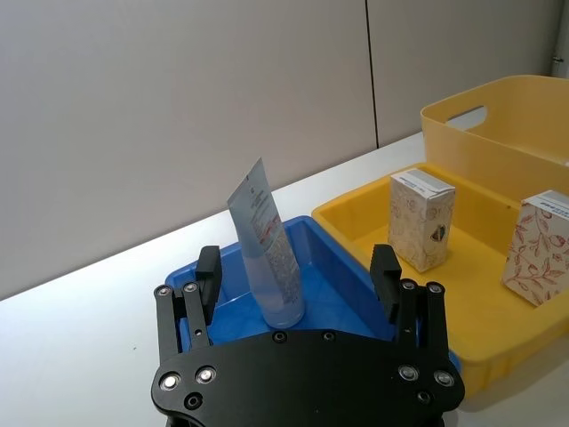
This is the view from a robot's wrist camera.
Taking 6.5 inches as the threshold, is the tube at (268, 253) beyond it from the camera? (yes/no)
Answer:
yes
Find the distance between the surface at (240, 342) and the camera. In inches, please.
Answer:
I'd say 4.7 inches.
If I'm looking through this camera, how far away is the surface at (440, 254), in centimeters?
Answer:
The depth is 38.0 centimeters.
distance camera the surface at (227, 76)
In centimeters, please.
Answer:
It's 46.3 centimeters away.
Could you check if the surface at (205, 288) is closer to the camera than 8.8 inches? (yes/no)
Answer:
yes
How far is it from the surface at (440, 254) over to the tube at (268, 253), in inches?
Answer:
Just about 8.4 inches.
